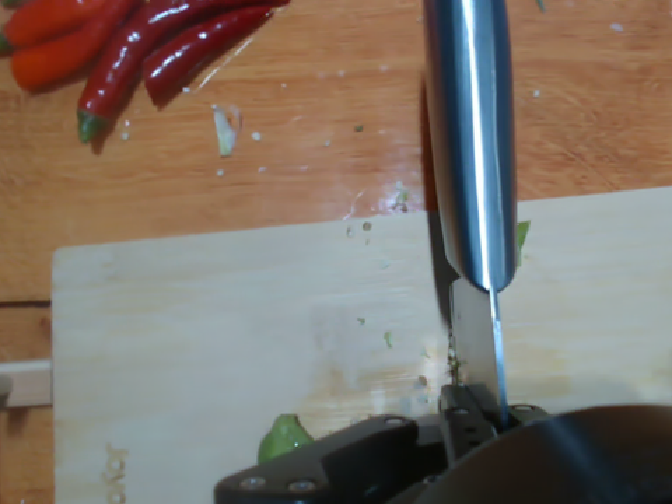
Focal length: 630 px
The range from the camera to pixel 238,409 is 262 mm.
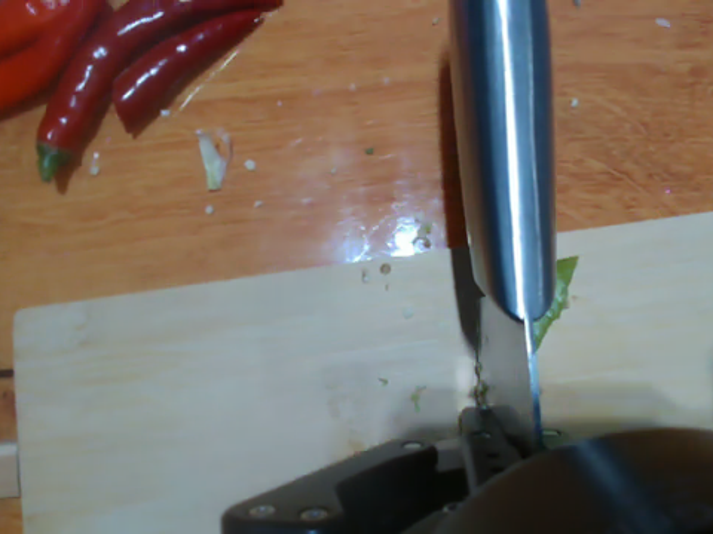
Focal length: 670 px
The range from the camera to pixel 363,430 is 228 mm.
